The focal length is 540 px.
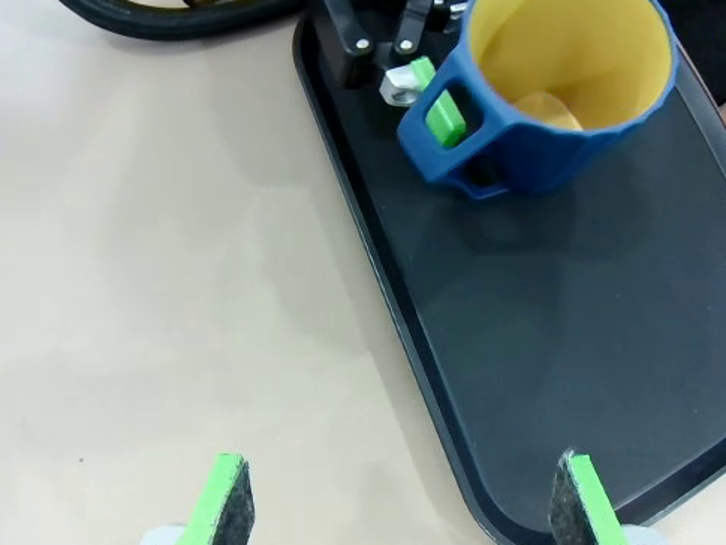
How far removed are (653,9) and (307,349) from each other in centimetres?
21.7

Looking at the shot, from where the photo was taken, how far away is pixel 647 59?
0.639 ft

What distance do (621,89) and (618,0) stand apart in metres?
0.04

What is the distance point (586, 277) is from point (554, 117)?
88mm

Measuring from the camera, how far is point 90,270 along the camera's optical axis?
250mm

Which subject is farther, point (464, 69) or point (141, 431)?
point (141, 431)

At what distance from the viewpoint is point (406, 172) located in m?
0.28

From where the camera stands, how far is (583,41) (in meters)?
0.22

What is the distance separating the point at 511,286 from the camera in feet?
0.87

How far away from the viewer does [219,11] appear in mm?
283

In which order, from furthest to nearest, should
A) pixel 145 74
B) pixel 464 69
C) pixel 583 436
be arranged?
pixel 145 74, pixel 583 436, pixel 464 69

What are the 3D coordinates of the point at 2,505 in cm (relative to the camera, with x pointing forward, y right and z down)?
(21.1, -18.6, 11.2)

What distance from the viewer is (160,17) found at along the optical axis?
0.909 feet

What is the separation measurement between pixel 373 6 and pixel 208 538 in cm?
23.2

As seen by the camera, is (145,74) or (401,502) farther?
(145,74)

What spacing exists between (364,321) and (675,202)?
20.6 centimetres

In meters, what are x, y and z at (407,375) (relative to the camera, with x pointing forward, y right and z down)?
(0.250, 0.021, 0.048)

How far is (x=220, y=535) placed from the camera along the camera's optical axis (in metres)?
0.10

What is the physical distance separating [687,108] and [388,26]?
22.6 cm

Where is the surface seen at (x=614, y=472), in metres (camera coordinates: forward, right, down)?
(0.241, 0.128, 0.101)

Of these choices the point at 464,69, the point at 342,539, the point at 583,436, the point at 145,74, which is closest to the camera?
the point at 464,69

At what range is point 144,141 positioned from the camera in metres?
0.27
